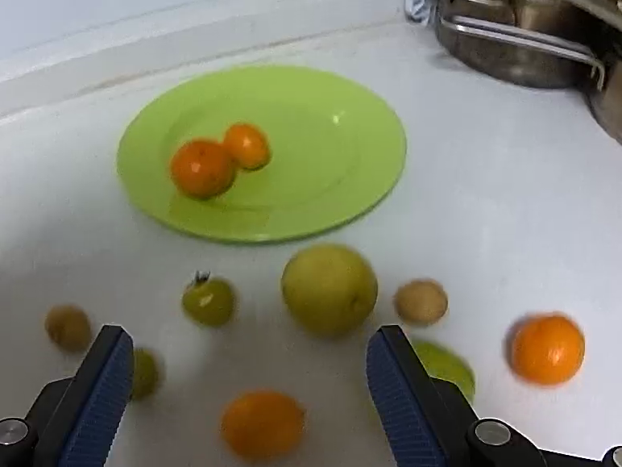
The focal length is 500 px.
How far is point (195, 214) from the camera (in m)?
0.329
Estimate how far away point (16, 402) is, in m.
0.244
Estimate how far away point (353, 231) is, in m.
0.325
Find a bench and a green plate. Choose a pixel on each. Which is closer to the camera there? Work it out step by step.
Bench: pixel (607, 291), depth ≈ 26.3 cm
Green plate: pixel (349, 202), depth ≈ 32.4 cm
Depths: 26.3 < 32.4
Closer to the camera: bench
